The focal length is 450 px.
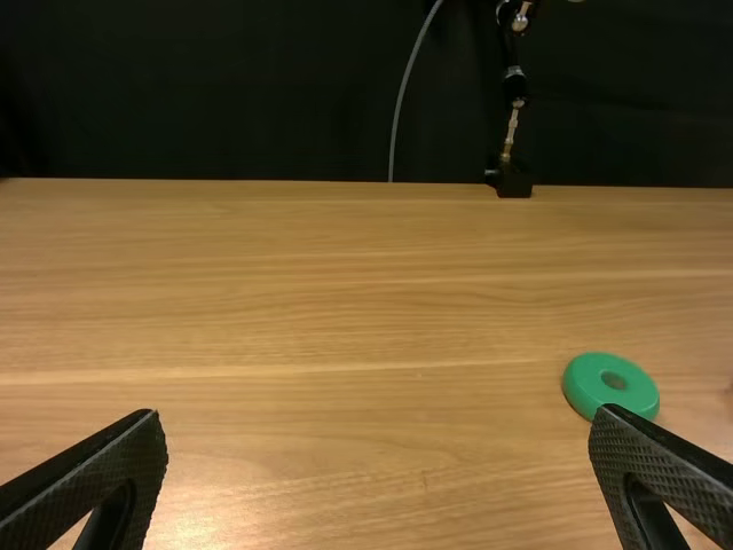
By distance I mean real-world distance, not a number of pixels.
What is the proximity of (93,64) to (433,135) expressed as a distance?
1.517ft

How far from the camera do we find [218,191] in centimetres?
54.8

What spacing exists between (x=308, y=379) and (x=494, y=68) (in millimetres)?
532

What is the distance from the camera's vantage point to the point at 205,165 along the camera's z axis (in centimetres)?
64.6

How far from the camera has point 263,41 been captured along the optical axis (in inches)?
22.73

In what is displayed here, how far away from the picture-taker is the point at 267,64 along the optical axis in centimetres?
59.2

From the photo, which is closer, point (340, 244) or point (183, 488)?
point (183, 488)

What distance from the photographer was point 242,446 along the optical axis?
0.830 ft

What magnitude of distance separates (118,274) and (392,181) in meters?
0.421

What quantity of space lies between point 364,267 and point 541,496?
9.56 inches

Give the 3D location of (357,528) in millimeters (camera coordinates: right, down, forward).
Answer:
(-6, 125, 217)

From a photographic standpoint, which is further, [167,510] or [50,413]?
[50,413]

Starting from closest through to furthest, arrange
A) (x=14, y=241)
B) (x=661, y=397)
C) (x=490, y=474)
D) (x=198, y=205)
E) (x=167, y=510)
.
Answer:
(x=167, y=510)
(x=490, y=474)
(x=661, y=397)
(x=14, y=241)
(x=198, y=205)

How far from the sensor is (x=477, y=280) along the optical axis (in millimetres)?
417

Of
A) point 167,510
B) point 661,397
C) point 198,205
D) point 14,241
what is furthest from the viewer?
point 198,205

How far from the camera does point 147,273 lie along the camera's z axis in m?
0.392

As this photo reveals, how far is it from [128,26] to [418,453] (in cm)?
59.9

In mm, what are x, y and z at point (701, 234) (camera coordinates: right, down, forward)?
(401, -47, 537)

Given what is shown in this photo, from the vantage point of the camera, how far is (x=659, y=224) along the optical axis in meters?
0.552

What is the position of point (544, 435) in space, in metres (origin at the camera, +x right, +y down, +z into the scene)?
(0.106, 0.100, 0.271)

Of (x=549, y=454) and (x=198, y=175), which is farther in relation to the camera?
(x=198, y=175)

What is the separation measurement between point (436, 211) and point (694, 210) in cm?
36.5

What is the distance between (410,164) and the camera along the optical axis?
0.684 m
